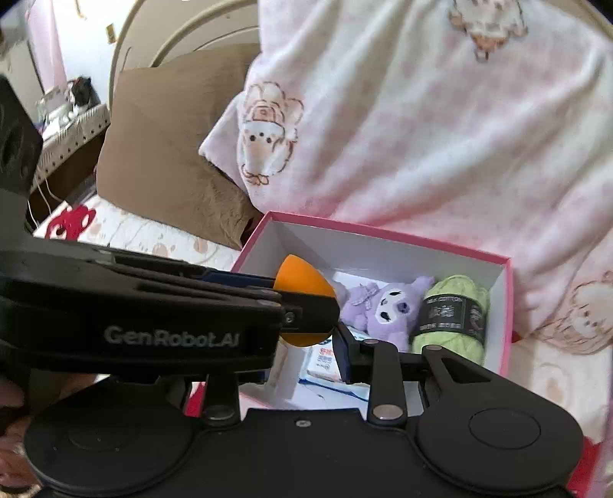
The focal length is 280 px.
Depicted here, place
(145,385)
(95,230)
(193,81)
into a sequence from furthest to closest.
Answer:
1. (95,230)
2. (193,81)
3. (145,385)

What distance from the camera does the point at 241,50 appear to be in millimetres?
350

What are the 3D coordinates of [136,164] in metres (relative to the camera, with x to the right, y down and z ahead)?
(-0.352, -0.215, 0.505)

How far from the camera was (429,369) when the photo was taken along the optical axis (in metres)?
0.078

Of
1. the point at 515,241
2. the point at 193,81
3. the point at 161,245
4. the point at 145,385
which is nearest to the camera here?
the point at 145,385

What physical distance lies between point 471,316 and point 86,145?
62.30 inches

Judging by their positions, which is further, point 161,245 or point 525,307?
point 161,245

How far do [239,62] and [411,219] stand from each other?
0.341 m

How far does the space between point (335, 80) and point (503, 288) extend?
0.907 ft

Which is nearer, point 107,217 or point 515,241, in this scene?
point 515,241

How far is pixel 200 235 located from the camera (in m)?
0.471

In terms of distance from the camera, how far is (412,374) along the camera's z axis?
0.287 feet

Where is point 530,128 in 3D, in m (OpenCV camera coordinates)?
(0.213, -0.129, 0.179)

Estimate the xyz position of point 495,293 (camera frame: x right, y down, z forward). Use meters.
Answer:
(0.214, 0.030, 0.264)

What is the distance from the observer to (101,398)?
0.054m

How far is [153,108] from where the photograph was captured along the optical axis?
447mm

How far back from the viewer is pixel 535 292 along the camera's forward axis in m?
0.248

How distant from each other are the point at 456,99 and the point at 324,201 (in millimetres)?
198

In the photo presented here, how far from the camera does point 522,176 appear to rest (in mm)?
213

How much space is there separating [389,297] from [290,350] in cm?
13.7

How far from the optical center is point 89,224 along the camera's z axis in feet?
1.930

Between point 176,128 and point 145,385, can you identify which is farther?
point 176,128

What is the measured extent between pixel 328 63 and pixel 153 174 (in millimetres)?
399
